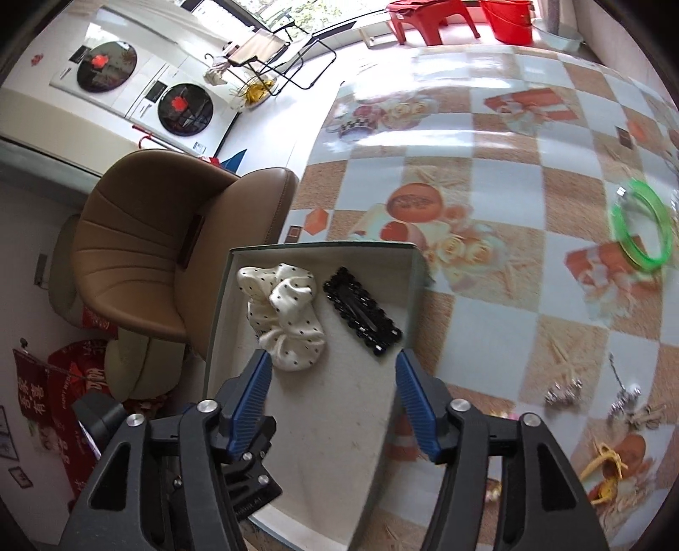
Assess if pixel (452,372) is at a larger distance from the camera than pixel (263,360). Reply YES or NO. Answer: YES.
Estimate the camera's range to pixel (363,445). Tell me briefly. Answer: Seen from the camera, pixel (363,445) lies at a depth of 18.5cm.
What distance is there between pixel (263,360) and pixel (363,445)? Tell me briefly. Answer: From pixel (263,360) to pixel (363,445) it is 13.7cm.
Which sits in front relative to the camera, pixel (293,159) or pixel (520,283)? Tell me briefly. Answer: Out of pixel (293,159) and pixel (520,283), closest to the camera is pixel (520,283).
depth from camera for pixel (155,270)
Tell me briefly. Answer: Pixel (155,270) sits 69.3cm from the camera.
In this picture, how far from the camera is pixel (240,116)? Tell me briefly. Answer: The camera is separated from pixel (240,116) by 182.4cm.
